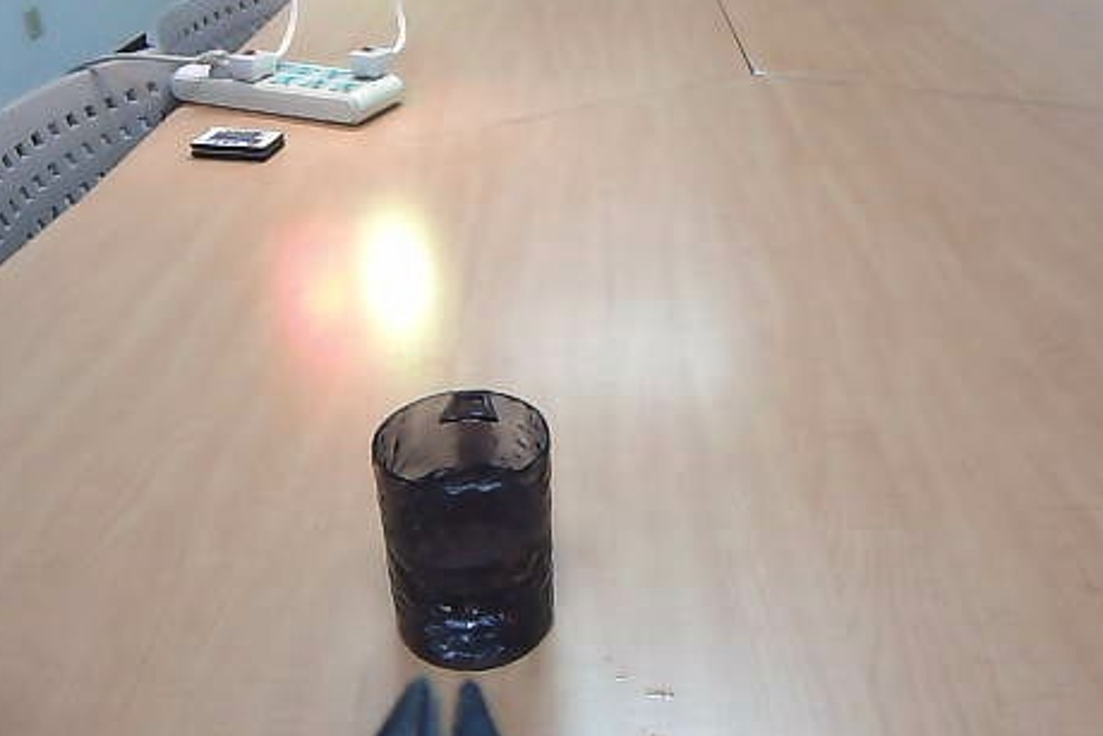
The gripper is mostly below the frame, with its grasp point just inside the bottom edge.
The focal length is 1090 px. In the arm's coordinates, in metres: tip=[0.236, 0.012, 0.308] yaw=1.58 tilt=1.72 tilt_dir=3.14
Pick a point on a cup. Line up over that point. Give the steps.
Cup: at (466, 528)
Going straight down, the gripper lands: below the picture
Offset right in the picture ~ -0.046 m
Offset up in the picture ~ 0.296 m
Picture right, in the arm's axes = (cos(yaw), sin(yaw)) = (cos(1.58), sin(1.58)) = (-0.009, 1.000)
Picture up, in the arm's axes = (-sin(yaw), cos(yaw)) = (-1.000, -0.009)
Move = offset right * picture right + offset up * picture up = -0.046 * (-0.009, 1.000) + 0.296 * (-1.000, -0.009) = (-0.296, -0.049) m
Target = tip + move = (0.236, 0.012) + (-0.296, -0.049) = (-0.060, -0.037) m
Distance to move = sqrt((-0.296)**2 + (-0.049)**2) = 0.300 m
Lined up before the move (within 0.02 m)? 0.300 >= 0.02, so no
